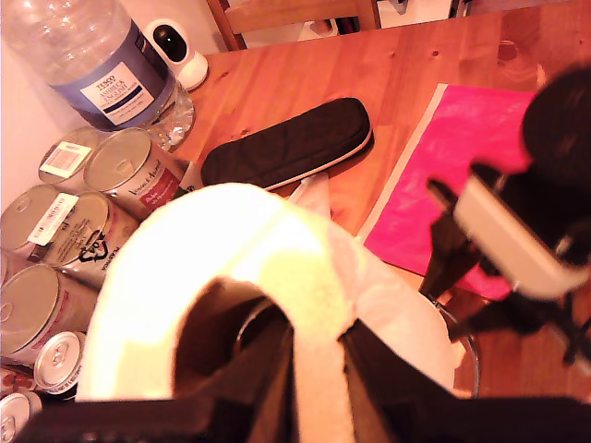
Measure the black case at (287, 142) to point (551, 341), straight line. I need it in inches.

Roughly 14.3in.

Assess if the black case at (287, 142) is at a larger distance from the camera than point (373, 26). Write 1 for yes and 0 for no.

0

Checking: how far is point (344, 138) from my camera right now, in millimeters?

Roughly 518mm.

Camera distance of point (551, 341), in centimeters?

Roughly 36.1cm.

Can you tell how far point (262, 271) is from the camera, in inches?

Roughly 4.2in.

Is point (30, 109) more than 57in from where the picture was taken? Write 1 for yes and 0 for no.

0

